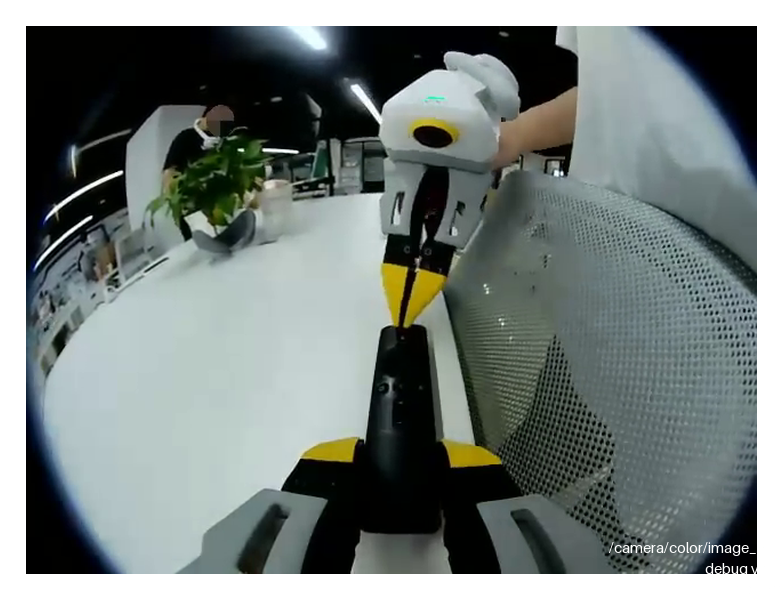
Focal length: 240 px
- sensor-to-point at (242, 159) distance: 385 millimetres.
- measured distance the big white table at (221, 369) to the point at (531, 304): 267 millimetres.
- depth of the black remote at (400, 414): 115 millimetres.
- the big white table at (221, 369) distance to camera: 168 millimetres.
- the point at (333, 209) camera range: 850 millimetres.
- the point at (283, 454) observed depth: 117 millimetres.
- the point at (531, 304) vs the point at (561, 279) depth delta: 23 millimetres.
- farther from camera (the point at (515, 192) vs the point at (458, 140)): The point at (515, 192).
